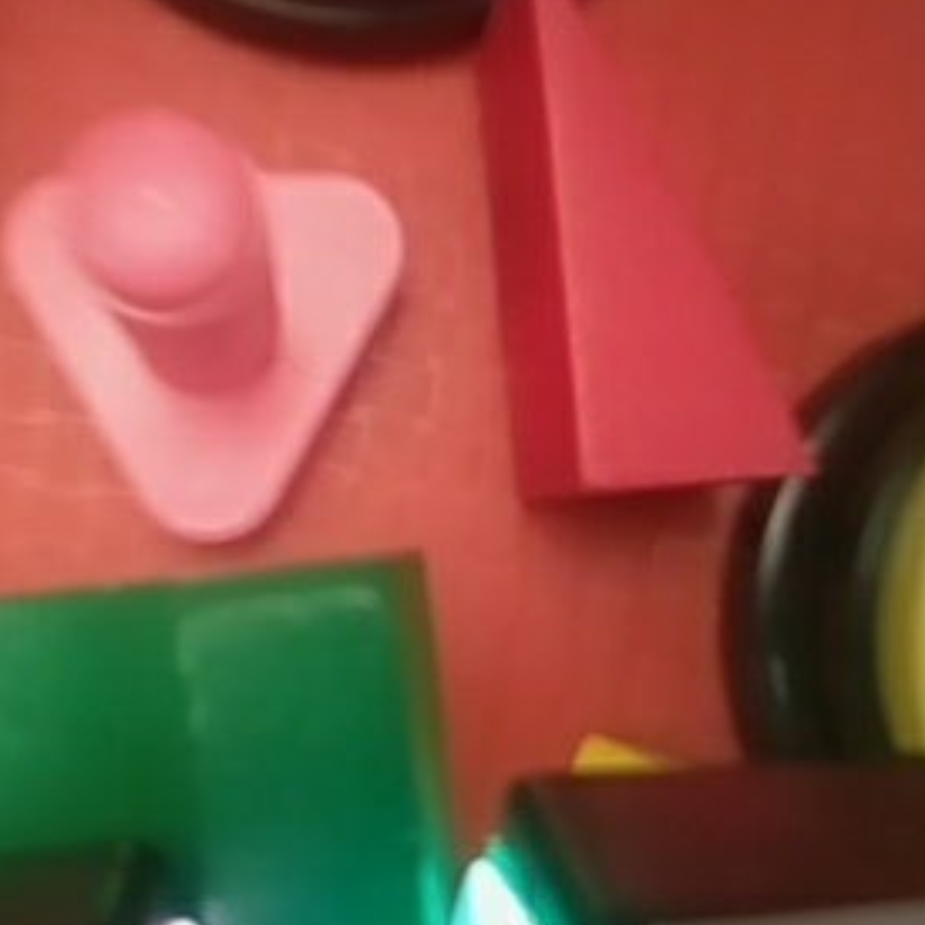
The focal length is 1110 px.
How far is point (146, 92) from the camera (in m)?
0.146
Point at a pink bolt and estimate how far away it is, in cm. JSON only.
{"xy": [166, 230], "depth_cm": 8.7}
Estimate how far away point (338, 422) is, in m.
0.145
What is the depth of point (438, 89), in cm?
14.6
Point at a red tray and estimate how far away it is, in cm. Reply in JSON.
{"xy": [876, 146], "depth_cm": 15.1}
